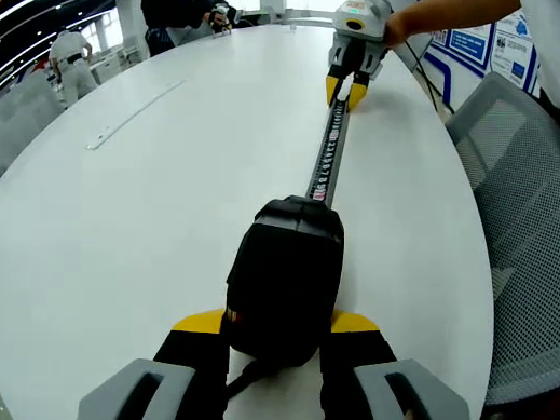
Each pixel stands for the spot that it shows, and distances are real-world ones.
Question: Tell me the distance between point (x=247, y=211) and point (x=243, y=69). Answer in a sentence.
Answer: I'd say 47.2 centimetres.

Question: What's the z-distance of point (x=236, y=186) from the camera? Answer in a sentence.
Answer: Point (x=236, y=186) sits about 23.4 centimetres away.

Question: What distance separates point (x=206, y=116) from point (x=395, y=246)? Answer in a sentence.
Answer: My estimate is 32.9 centimetres.

